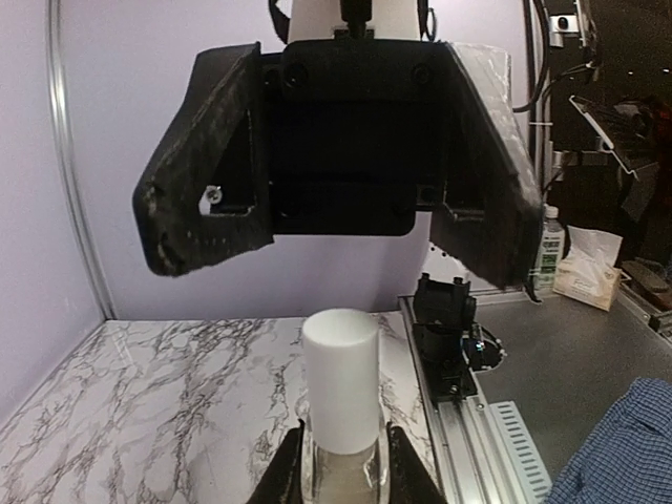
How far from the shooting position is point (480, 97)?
0.064 m

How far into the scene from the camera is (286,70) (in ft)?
0.335

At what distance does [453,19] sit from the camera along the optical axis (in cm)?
53.8

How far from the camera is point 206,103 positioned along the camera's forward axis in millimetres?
62

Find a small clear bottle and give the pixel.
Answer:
(340,463)

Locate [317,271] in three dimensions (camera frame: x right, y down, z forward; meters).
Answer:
(-0.052, 0.027, 0.733)

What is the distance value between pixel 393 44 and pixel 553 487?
0.431 m

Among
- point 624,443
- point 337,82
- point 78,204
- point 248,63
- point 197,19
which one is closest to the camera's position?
point 248,63

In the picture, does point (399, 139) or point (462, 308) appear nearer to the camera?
point (399, 139)

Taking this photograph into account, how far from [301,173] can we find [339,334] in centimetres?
6.7

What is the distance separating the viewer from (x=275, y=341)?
63.0 cm

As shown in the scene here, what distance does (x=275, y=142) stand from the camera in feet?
0.379

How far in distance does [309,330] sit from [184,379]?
22.15 inches

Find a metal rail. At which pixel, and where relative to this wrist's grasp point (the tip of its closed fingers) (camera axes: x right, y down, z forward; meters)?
(471, 441), offset (0.160, 0.174, 0.289)

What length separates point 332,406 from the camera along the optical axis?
71mm

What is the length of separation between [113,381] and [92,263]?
0.351 metres

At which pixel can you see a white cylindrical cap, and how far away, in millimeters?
(339,383), 69 millimeters

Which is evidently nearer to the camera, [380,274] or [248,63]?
[248,63]

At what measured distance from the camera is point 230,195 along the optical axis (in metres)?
0.104

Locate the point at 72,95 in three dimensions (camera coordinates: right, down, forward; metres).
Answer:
(-0.616, -0.373, 0.588)
